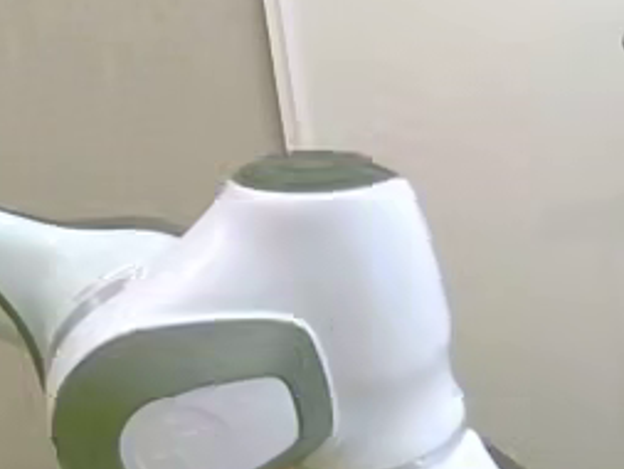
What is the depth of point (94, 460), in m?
0.384
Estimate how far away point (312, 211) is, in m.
0.390
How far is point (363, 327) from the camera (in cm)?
40.7
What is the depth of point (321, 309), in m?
0.400
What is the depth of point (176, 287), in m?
0.391
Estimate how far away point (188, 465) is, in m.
0.387
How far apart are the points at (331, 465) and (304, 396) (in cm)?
5.8
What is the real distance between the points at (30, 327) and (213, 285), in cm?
13.5
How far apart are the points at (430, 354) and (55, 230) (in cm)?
19.7
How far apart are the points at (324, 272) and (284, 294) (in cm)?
1.8
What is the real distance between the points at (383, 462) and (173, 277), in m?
0.125
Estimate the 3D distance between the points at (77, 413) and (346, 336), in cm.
11.2
